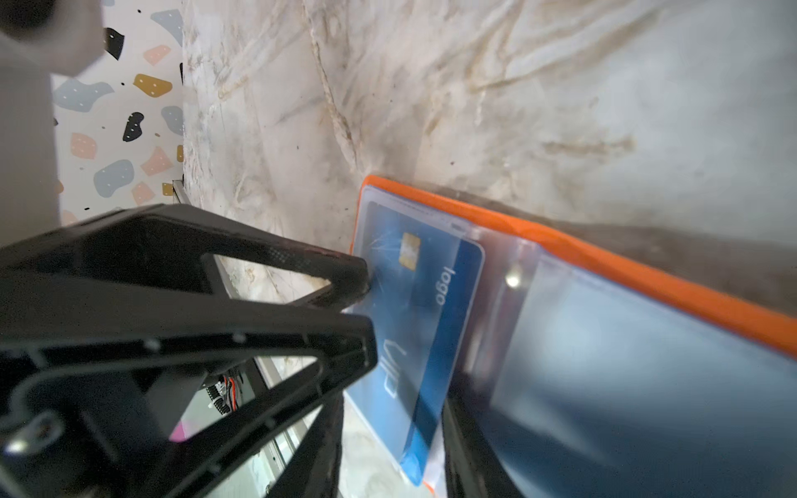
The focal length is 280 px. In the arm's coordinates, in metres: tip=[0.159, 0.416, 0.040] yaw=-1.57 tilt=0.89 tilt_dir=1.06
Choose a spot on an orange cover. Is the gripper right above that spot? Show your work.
Orange cover: at (707, 306)
Spot straight below the gripper: (407, 396)
Gap right in the image ≈ 0.069 m
Gap up in the image ≈ 0.042 m
Image right, in the arm's axes = (cos(yaw), sin(yaw)) = (cos(-1.57), sin(-1.57)) = (0.001, -1.000)
Image up, in the arm's axes = (-sin(yaw), cos(yaw)) = (1.000, 0.001)
Move = gap right × image right + gap up × image up = 0.069 × (0.001, -1.000) + 0.042 × (1.000, 0.001) = (0.042, -0.069) m
New position = tip + move = (0.159, 0.416) + (0.042, -0.069) = (0.201, 0.347) m
Distance to move = √(0.042² + (-0.069)²) = 0.081 m
Lined up (within 0.02 m)? 0.081 ≥ 0.02, so no
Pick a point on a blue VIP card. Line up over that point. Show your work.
Blue VIP card: at (424, 265)
Spot straight below the gripper: (407, 396)
Gap right in the image ≈ 0.008 m
Gap up in the image ≈ 0.045 m
Image right, in the arm's axes = (cos(yaw), sin(yaw)) = (cos(-1.57), sin(-1.57)) = (0.001, -1.000)
Image up, in the arm's axes = (-sin(yaw), cos(yaw)) = (1.000, 0.001)
Move = gap right × image right + gap up × image up = 0.008 × (0.001, -1.000) + 0.045 × (1.000, 0.001) = (0.045, -0.008) m
New position = tip + move = (0.159, 0.416) + (0.045, -0.008) = (0.204, 0.408) m
Distance to move = √(0.045² + (-0.008)²) = 0.046 m
Lined up before the move (within 0.02 m)? 0.046 ≥ 0.02, so no
